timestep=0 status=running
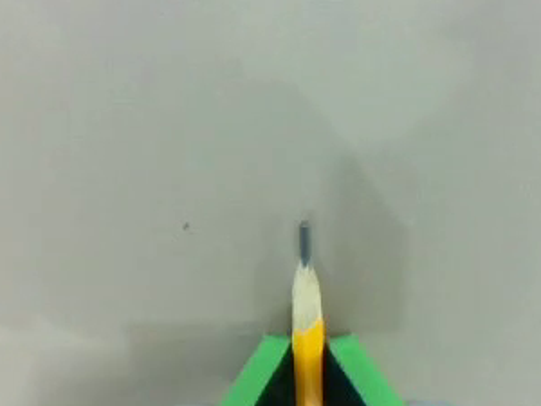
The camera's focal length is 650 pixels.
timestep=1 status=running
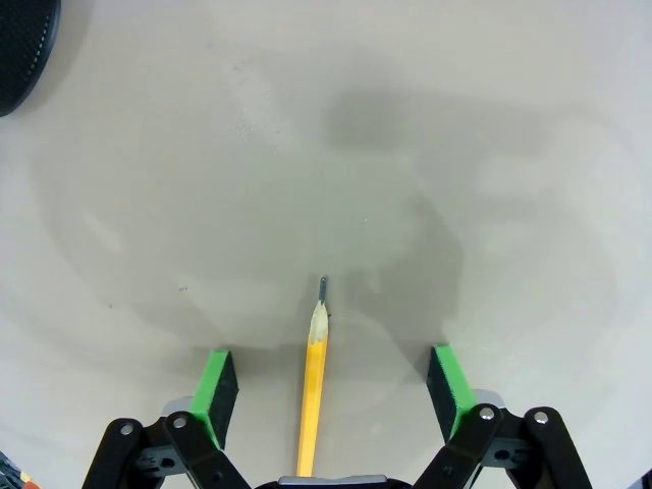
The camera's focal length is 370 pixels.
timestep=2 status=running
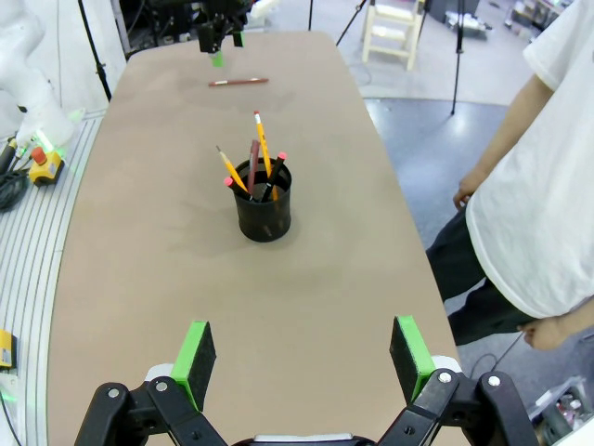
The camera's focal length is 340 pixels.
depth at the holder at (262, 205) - 43 centimeters
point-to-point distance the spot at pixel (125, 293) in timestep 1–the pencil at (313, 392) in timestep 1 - 9 centimeters
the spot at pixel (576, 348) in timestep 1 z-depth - 15 centimeters
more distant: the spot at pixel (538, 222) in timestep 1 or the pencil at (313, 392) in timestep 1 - The pencil at (313, 392) in timestep 1
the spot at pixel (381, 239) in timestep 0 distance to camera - 14 centimeters
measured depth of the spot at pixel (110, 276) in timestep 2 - 47 centimeters
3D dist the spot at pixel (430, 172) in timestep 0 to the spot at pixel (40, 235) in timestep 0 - 9 centimeters
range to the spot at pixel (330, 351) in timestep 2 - 42 centimeters
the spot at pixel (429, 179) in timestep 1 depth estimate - 12 centimeters
